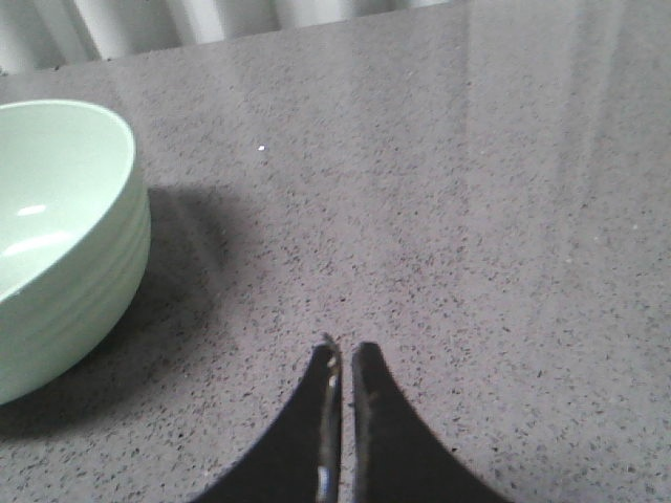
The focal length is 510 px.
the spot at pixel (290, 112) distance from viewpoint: 0.458 m
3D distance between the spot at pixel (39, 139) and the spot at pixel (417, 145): 0.257 m
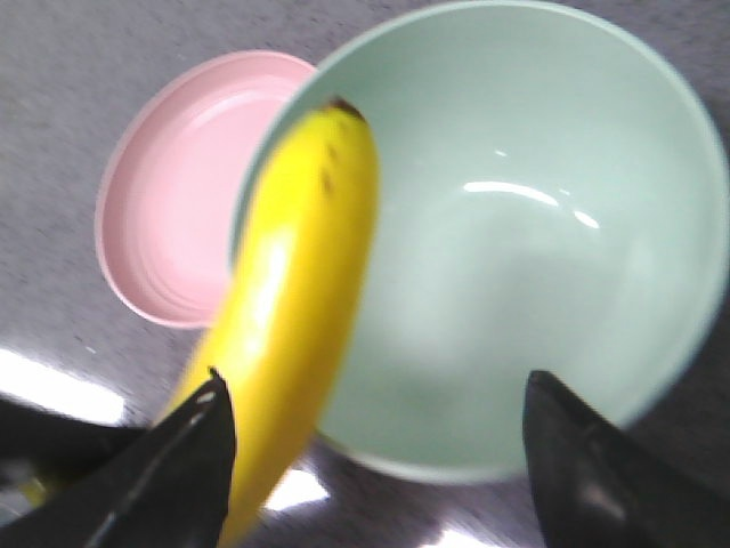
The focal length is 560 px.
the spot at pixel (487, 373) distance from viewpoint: 0.271 m
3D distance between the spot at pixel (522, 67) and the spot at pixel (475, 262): 0.099 m
